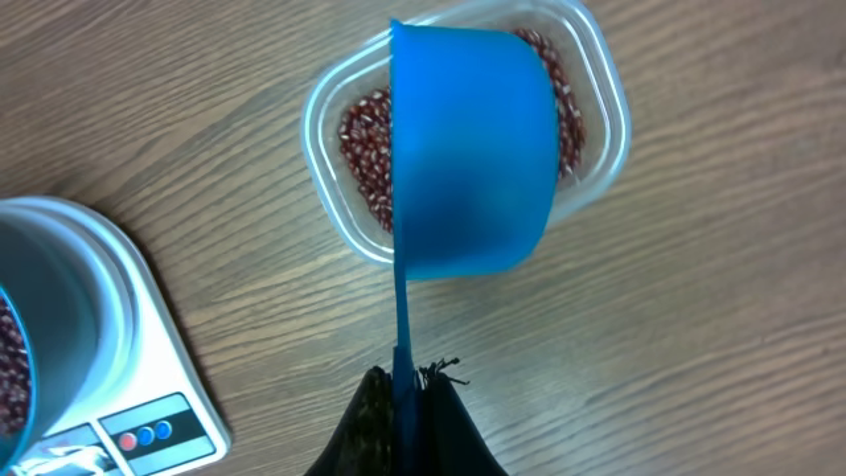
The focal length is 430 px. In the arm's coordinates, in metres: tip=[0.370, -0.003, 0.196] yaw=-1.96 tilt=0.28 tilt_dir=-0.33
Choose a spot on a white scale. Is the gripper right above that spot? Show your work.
White scale: at (139, 427)
Going straight down, the gripper lands at: (418, 393)
Error right in the image: about -0.203 m
Error up in the image: about -0.132 m
Image right, in the arm's axes = (cos(yaw), sin(yaw)) = (cos(-1.96), sin(-1.96)) = (-0.379, -0.925)
Image up, in the arm's axes = (-sin(yaw), cos(yaw)) = (0.925, -0.379)
Move = error right * image right + error up * image up = -0.203 * (-0.379, -0.925) + (-0.132) * (0.925, -0.379) = (-0.045, 0.238) m
Target = tip + move = (0.370, -0.003) + (-0.045, 0.238) = (0.325, 0.235) m
Distance to move = sqrt((-0.045)^2 + 0.238^2) = 0.242 m
Lined up (within 0.02 m)? 0.242 >= 0.02, so no
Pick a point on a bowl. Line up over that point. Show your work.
Bowl: at (559, 19)
Going straight down, the gripper lands at: (418, 393)
Error right in the image: about 0.065 m
Error up in the image: about 0.124 m
Image right, in the arm's axes = (cos(yaw), sin(yaw)) = (cos(-1.96), sin(-1.96)) = (-0.379, -0.925)
Image up, in the arm's axes = (-sin(yaw), cos(yaw)) = (0.925, -0.379)
Move = error right * image right + error up * image up = 0.065 * (-0.379, -0.925) + 0.124 * (0.925, -0.379) = (0.090, -0.107) m
Target = tip + move = (0.370, -0.003) + (0.090, -0.107) = (0.460, -0.110) m
Distance to move = sqrt(0.090^2 + (-0.107)^2) = 0.140 m
Already lined up (within 0.02 m)? 0.140 >= 0.02, so no
